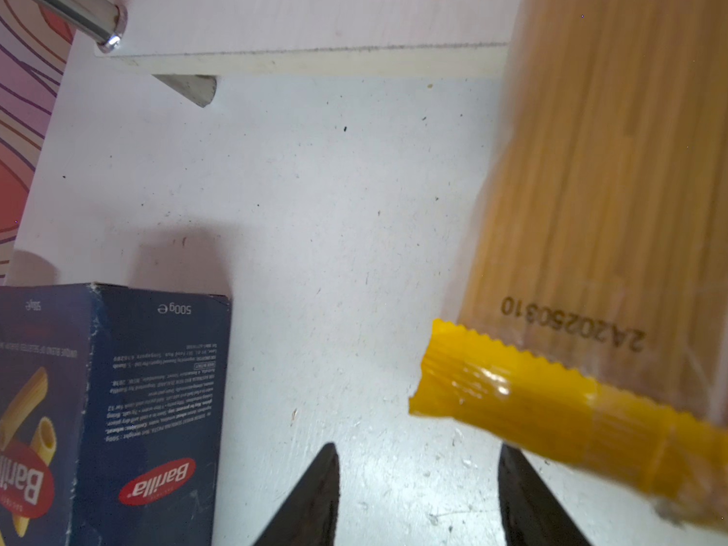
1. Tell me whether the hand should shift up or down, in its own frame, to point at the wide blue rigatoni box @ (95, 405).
down
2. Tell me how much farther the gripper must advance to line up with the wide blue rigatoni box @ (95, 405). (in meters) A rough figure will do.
0.05
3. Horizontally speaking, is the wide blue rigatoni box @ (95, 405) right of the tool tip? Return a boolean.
False
